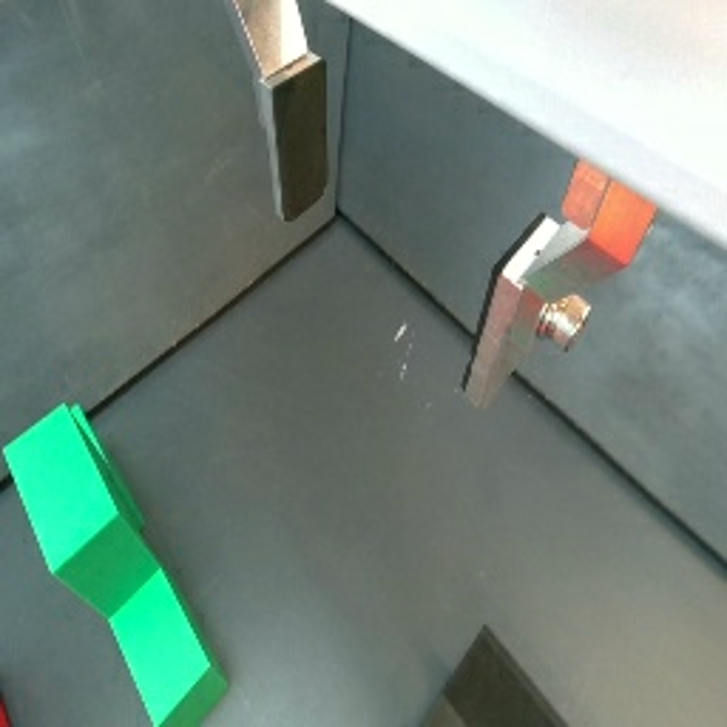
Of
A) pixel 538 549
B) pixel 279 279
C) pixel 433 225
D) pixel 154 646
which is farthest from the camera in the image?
pixel 279 279

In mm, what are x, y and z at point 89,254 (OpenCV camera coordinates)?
(-195, -62, 324)

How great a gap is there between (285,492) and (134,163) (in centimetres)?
22.0

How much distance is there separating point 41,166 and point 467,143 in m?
0.309

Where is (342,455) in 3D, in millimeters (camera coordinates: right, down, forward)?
(-9, 49, 325)

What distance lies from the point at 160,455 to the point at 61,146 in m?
0.179

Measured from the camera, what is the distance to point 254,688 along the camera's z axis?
0.254 metres

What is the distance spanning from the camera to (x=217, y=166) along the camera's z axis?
0.370 m

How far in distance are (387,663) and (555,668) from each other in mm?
99

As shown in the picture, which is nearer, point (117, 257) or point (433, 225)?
point (117, 257)

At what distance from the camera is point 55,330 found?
31.5cm

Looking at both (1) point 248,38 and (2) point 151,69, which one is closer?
(1) point 248,38

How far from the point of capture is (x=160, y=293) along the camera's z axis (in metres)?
0.352

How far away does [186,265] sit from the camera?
0.362m

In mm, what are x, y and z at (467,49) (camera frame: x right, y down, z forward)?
(18, -39, 72)

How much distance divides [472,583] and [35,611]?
0.895 feet

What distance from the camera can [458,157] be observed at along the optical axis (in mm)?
352

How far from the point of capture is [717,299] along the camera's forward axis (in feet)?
0.847

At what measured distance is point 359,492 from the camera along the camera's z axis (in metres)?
0.311

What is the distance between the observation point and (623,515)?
1.000ft

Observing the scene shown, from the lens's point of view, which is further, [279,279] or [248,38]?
[279,279]

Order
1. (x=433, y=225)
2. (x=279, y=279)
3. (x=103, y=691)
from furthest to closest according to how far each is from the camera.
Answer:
(x=279, y=279) > (x=433, y=225) > (x=103, y=691)

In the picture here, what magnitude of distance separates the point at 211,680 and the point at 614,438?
28.6 centimetres
